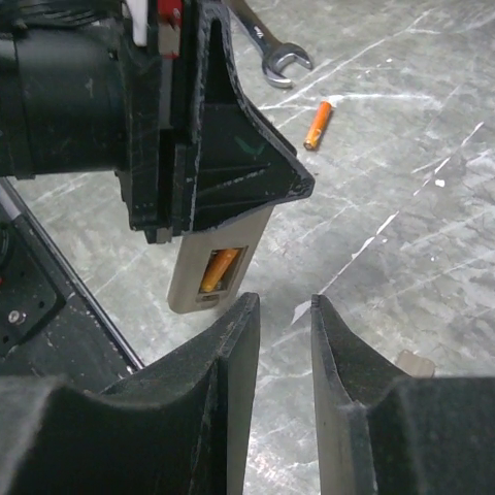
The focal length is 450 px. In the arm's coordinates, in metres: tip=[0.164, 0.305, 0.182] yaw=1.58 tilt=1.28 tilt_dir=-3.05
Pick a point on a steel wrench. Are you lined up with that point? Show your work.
Steel wrench: pixel (281, 54)
Spot straight below the gripper: (359, 369)
Gap right in the picture ≈ -0.055 m
Gap up in the picture ≈ 0.284 m
Picture right, in the arm's axes = (cos(yaw), sin(yaw)) = (cos(1.58), sin(1.58)) = (-0.009, 1.000)
Picture up, in the arm's axes = (-sin(yaw), cos(yaw)) = (-1.000, -0.009)
Move = gap right × picture right + gap up × picture up = -0.055 × (-0.009, 1.000) + 0.284 × (-1.000, -0.009) = (-0.284, -0.058) m
Goal = tip + move = (0.164, 0.305) + (-0.284, -0.058) = (-0.120, 0.247) m
Length of the move = √((-0.284)² + (-0.058)²) = 0.290 m
Lined up (within 0.02 m)? 0.290 ≥ 0.02, so no
